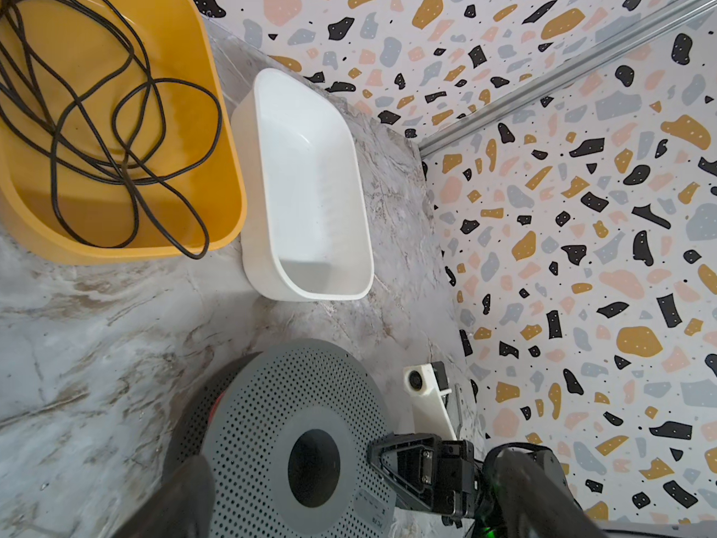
depth of point (x=174, y=425)
It's roughly 301 millimetres from the lens.

Depth of point (x=164, y=110) from the viewer?
Around 356 millimetres.

What's the camera depth reading for point (x=485, y=522)?
I'd estimate 408 millimetres.

What distance is point (x=348, y=46) from the camera at?
Close to 557 millimetres.

Okay, how far behind point (x=375, y=499) does point (x=289, y=123) sit?
About 139 millimetres.

Point (x=135, y=92) — depth?
That's 331 millimetres.

